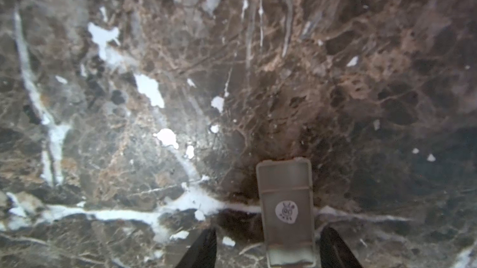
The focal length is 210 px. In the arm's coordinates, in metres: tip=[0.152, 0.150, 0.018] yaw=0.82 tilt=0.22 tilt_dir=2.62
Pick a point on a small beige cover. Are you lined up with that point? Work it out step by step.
Small beige cover: pixel (285, 200)
Going straight down, the gripper lands at: (265, 223)
Gap right in the picture ≈ 0.010 m
Gap up in the picture ≈ 0.013 m
Picture right, in the arm's axes = (cos(yaw), sin(yaw)) = (cos(0.82), sin(0.82)) = (0.682, 0.731)
Picture up, in the arm's axes = (-sin(yaw), cos(yaw)) = (-0.731, 0.682)
Move = gap right · picture right + gap up · picture up = 0.010 · (0.682, 0.731) + 0.013 · (-0.731, 0.682) = (-0.003, 0.016) m
New position = tip + move = (0.152, 0.150) + (-0.003, 0.016) = (0.149, 0.166) m
Distance to move = √((-0.003)² + 0.016²) = 0.016 m
Lined up (within 0.02 m)? 0.016 < 0.02, so yes
